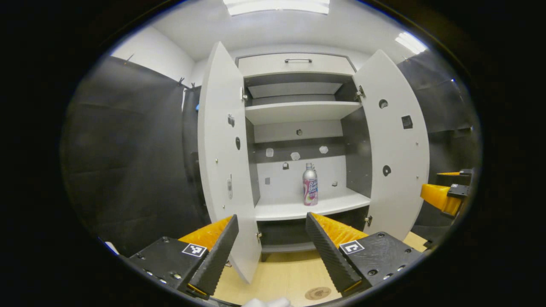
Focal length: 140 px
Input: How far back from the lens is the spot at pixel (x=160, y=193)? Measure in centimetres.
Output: 65.1 centimetres
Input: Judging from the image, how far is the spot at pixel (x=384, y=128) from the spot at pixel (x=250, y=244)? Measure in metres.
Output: 0.584 metres
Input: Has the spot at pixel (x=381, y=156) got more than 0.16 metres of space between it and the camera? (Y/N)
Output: Y
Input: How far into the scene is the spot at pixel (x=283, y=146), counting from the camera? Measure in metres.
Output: 0.700 metres
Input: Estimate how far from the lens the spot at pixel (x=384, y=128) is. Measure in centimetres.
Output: 31.6 centimetres
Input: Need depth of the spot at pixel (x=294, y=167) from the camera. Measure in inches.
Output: 27.4 inches
